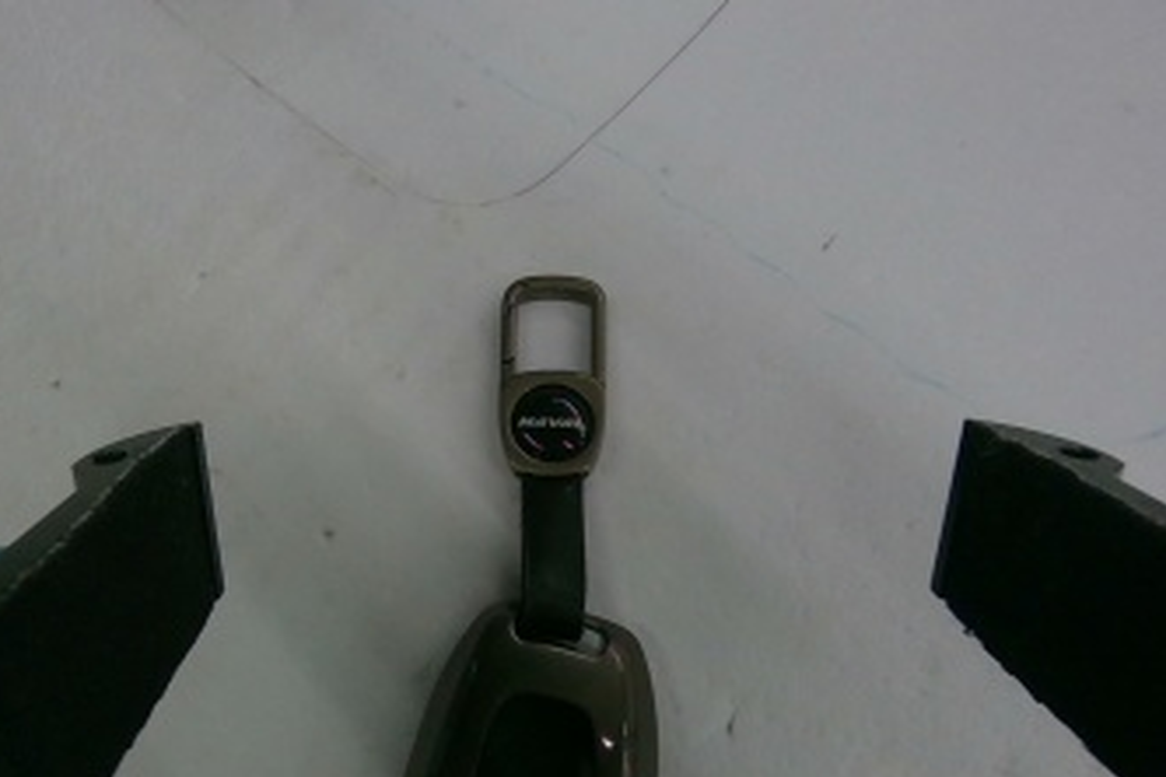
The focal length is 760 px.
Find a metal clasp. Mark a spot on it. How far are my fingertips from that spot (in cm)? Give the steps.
Where the fingertips would meet: at (552, 463), depth ≈ 11.2 cm
Metal clasp: at (554, 327), depth ≈ 15.6 cm
Ahead = object depth − fingertip depth = 15.6 − 11.2 = 4.4 cm
Right of the fingertips ≈ 0.4 cm
Down from the fingertips ≈ -2.5 cm
Straight-line distance = √(ahead² + right² + down²) = √(4.4² + 0.4² + (-2.5)²) = 5.1 cm
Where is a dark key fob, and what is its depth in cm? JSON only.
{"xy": [537, 743], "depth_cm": 12.0}
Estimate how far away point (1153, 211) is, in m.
0.156
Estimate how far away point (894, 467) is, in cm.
14.4
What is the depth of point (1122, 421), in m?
0.144
